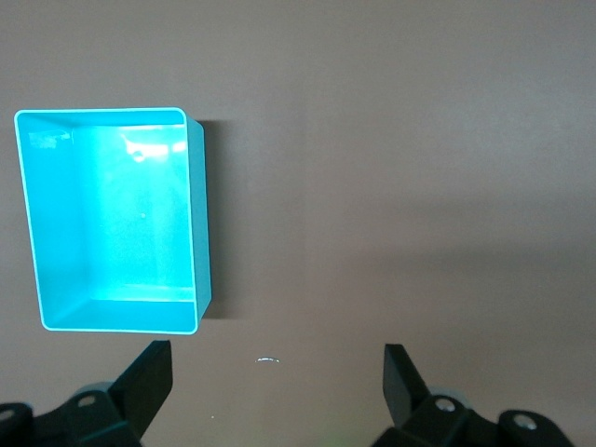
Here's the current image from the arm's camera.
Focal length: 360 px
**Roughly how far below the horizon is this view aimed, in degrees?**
about 80 deg

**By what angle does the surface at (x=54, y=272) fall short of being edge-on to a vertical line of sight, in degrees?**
about 6 deg

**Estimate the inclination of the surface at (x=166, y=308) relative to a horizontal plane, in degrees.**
about 85 deg

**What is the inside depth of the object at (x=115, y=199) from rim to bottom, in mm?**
about 95 mm

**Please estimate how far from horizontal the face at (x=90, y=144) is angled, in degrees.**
about 0 deg

